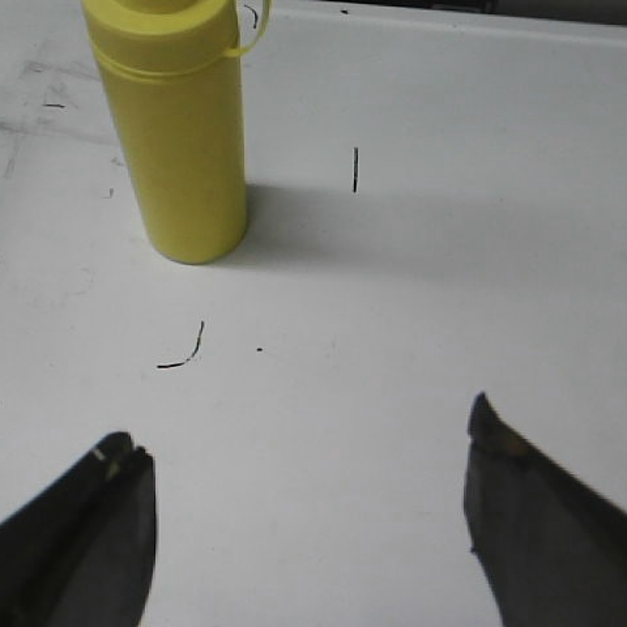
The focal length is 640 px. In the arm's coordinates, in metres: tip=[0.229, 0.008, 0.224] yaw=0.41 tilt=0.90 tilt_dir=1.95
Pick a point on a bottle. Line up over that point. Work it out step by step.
Bottle: pixel (169, 55)
Going straight down, the gripper lands at: (293, 605)
Offset right in the picture ≈ -0.049 m
Offset up in the picture ≈ 0.178 m
Picture right, in the arm's axes = (cos(yaw), sin(yaw)) = (cos(0.41), sin(0.41)) = (0.917, 0.399)
Picture up, in the arm's axes = (-sin(yaw), cos(yaw)) = (-0.399, 0.917)
Move = offset right · picture right + offset up · picture up = -0.049 · (0.917, 0.399) + 0.178 · (-0.399, 0.917) = (-0.116, 0.144) m
Goal = tip + move = (0.229, 0.008) + (-0.116, 0.144) = (0.113, 0.152) m
Length of the move = √((-0.116)² + 0.144²) = 0.185 m
Lined up already (within 0.02 m)? 0.185 ≥ 0.02, so no
